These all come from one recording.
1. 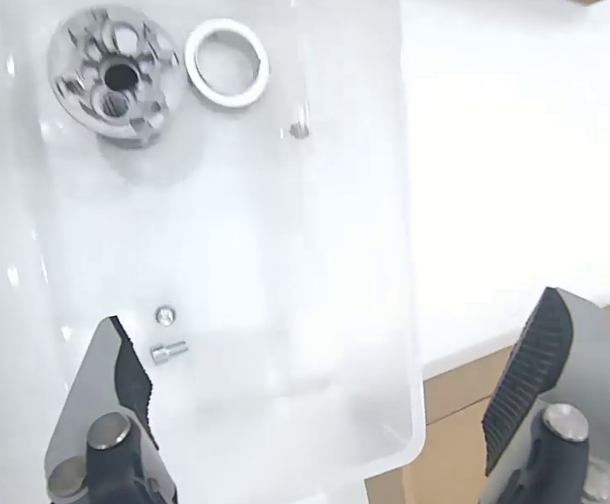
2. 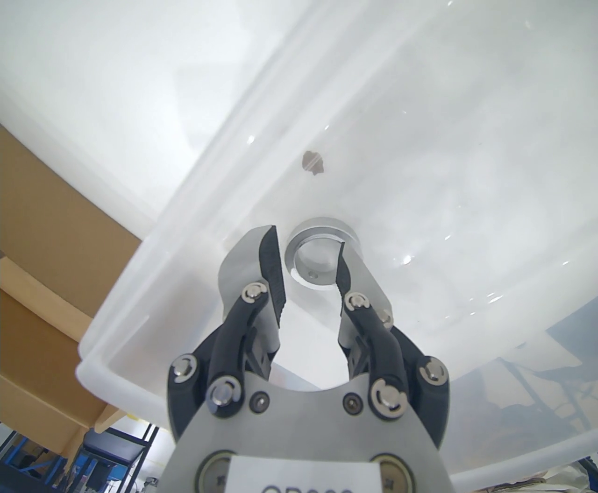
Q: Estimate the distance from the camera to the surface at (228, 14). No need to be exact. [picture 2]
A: Roughly 91 mm.
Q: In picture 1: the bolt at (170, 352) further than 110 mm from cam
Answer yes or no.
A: Yes
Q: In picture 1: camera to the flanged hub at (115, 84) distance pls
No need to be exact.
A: 190 mm.
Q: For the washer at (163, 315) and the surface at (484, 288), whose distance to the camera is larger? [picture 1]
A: I think the surface at (484, 288).
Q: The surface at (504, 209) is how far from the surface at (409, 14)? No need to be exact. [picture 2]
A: It's about 111 mm.
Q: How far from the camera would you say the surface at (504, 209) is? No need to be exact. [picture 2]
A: I'd estimate 122 mm.
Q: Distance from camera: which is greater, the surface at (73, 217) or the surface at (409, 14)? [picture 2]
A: That would be the surface at (73, 217).
